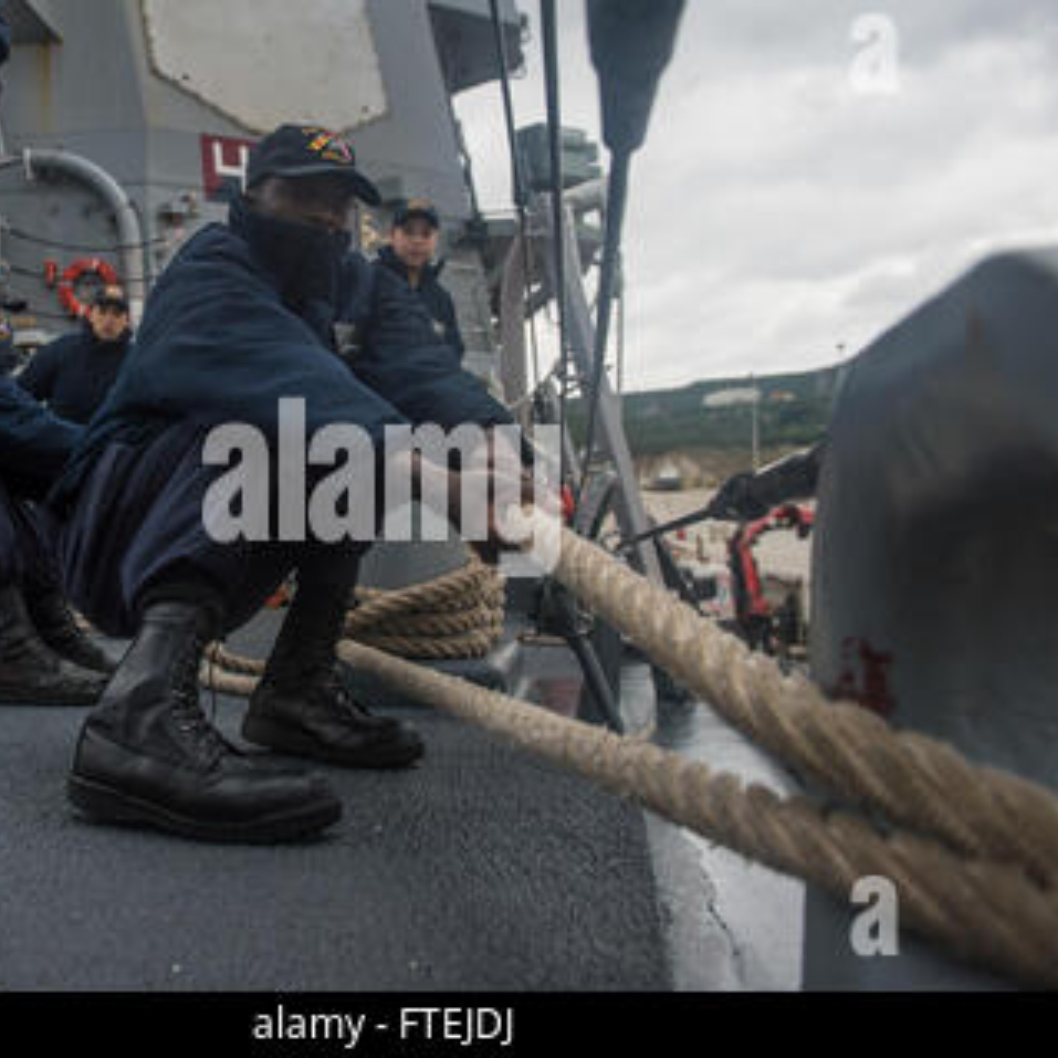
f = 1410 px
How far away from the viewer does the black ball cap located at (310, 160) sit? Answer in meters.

2.18 metres.

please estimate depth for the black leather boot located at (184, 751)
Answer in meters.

1.89 metres.

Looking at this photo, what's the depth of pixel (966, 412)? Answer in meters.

1.01 metres.

